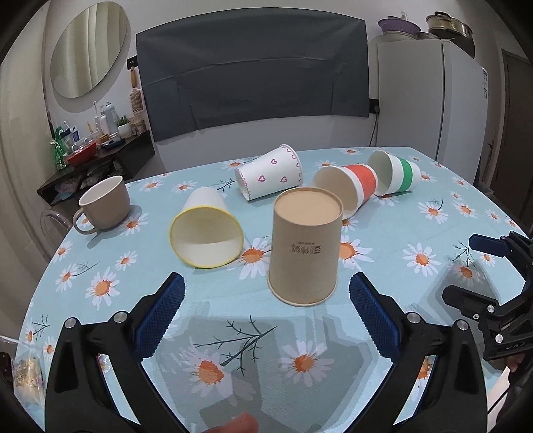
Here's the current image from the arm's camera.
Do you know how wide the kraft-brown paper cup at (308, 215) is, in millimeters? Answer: Around 51 mm
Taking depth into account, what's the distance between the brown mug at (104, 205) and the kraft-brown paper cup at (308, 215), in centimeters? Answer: Around 31.4 cm
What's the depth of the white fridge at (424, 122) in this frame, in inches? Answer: Around 25.1 in
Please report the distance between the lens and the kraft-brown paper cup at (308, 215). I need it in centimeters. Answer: Around 13.8 cm
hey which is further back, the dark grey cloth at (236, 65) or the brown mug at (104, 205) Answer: The dark grey cloth
